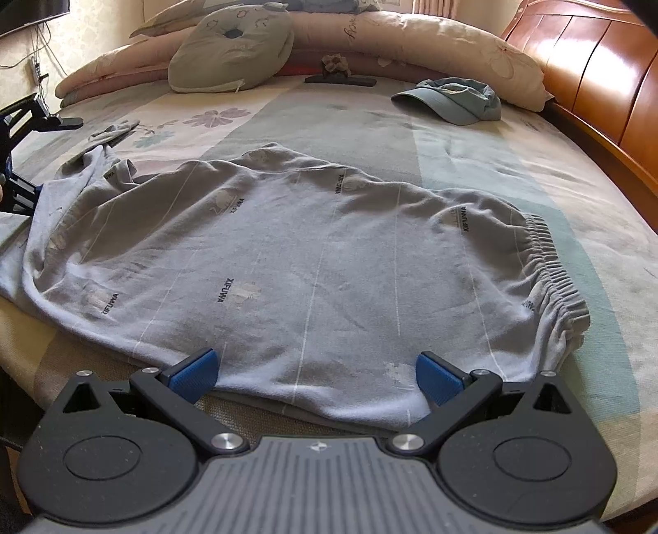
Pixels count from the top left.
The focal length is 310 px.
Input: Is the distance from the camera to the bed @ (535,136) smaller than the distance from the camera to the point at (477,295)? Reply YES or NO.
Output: NO
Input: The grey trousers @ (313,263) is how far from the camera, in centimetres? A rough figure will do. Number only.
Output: 19
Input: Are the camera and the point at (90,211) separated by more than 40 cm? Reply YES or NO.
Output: NO
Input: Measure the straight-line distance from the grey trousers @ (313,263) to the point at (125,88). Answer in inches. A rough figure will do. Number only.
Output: 47
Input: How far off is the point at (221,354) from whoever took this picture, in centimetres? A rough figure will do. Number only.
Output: 15
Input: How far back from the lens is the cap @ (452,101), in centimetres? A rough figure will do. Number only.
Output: 46
